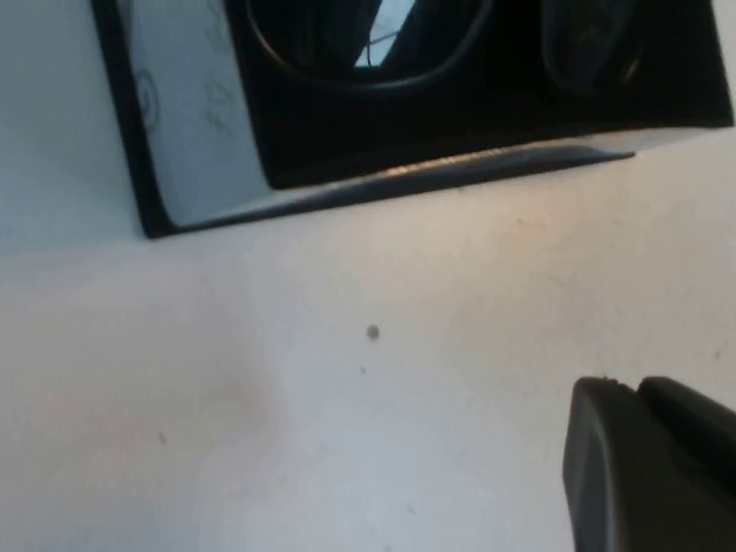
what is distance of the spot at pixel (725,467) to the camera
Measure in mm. 84
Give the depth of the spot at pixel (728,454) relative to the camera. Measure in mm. 86
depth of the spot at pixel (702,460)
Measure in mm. 87
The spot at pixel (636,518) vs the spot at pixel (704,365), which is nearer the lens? spot at pixel (636,518)
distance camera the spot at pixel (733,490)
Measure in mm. 80
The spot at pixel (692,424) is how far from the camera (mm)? 94
